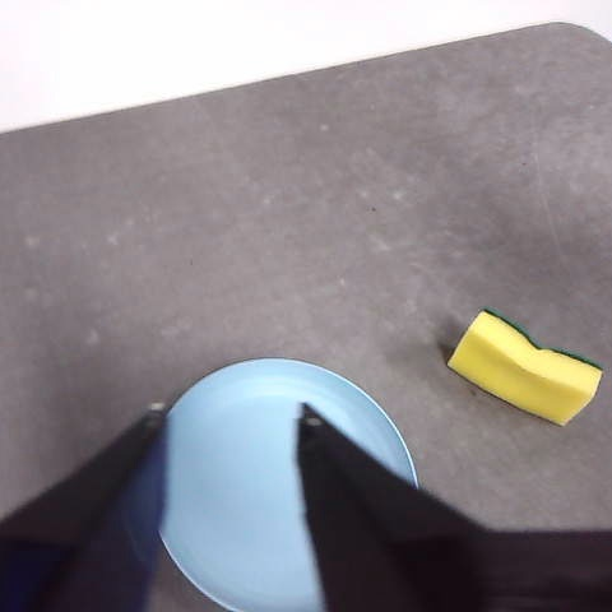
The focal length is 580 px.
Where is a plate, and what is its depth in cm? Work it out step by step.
Pixel: (256, 480)
Edges: (192, 583), (344, 378)
Apparent span = √((344 − 192)² + (583 − 378)²) = 255 px
Actual span ≈ 20.4 cm
Distance from the camera = focal length × actual span ÷ apparent span = 580 × 20.4 ÷ 255 = 46.4 cm
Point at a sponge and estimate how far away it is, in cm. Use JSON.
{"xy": [525, 371], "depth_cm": 48.0}
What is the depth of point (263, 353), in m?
0.540
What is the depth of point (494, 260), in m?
0.636
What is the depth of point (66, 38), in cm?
66.9
